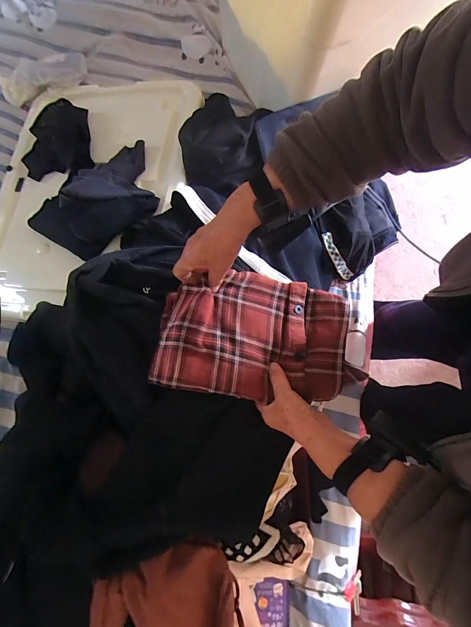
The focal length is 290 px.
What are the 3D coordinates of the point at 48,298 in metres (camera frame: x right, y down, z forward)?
(-0.424, -0.033, 0.646)

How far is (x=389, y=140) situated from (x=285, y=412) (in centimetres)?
33.2

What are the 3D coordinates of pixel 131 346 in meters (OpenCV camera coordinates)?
(-0.178, 0.056, 0.486)

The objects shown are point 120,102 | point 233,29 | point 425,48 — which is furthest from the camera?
point 233,29

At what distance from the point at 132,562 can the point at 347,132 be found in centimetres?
57.5

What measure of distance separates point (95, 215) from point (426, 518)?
0.737 metres

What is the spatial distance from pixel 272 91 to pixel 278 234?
1.037 m

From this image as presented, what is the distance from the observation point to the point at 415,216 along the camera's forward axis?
1.319 m

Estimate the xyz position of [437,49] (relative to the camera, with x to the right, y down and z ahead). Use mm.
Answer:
(154, -202, 218)

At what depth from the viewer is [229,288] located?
0.458m

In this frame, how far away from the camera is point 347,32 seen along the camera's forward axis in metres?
0.574

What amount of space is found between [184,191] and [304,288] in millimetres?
335

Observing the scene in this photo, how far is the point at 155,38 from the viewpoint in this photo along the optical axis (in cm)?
87.1

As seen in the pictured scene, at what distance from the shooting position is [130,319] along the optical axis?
0.489 m

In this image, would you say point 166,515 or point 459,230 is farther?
point 459,230

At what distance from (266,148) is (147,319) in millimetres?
534

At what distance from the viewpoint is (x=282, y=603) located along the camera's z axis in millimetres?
585

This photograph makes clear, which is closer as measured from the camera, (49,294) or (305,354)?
(305,354)

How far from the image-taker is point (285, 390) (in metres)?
0.405

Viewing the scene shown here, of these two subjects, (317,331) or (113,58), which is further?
(113,58)

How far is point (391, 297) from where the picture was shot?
121.8cm

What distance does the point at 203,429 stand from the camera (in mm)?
439

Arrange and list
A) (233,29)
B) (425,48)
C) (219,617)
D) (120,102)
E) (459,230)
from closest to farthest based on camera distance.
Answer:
(425,48) → (219,617) → (120,102) → (233,29) → (459,230)
